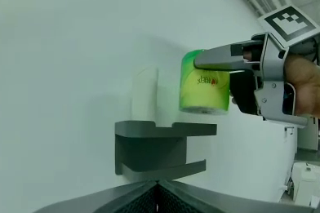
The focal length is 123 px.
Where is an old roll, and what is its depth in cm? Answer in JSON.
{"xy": [144, 95], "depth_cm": 17.7}
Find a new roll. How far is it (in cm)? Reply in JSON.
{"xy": [204, 83], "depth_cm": 17.7}
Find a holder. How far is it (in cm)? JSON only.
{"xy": [159, 146], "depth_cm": 25.2}
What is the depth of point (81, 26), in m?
0.188
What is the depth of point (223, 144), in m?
0.358
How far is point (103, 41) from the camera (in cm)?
21.0
